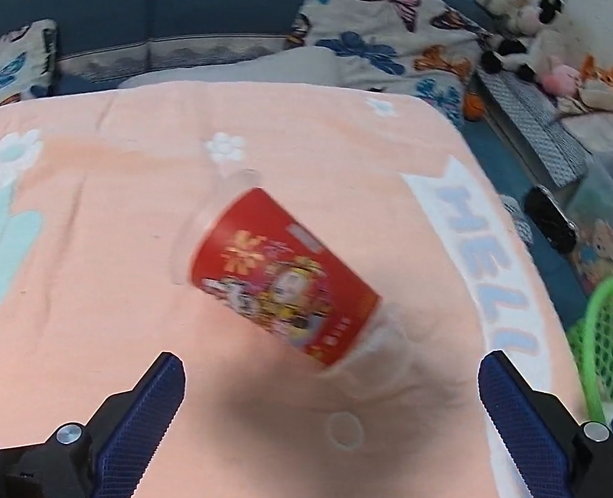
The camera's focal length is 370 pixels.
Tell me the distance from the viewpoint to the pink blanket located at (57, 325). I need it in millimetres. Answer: 223 millimetres
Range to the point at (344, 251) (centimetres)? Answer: 30.4 centimetres
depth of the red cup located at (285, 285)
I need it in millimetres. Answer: 203 millimetres
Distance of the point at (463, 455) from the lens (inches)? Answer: 8.5 inches
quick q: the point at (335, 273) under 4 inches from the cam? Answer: no
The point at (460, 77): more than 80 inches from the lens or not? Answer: no
